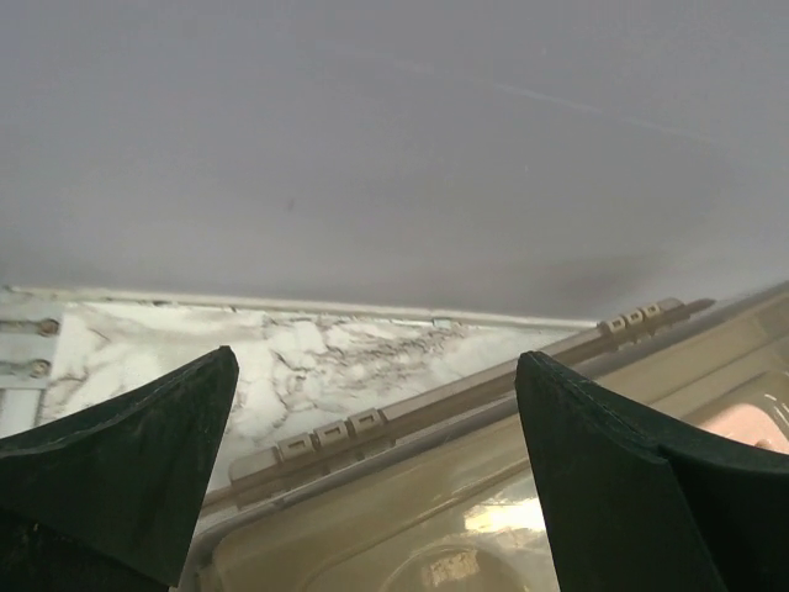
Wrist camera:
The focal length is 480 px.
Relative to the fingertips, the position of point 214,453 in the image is lower.
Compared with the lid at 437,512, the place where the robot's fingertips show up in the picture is higher.
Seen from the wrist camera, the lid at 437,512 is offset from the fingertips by 0.02 metres right.
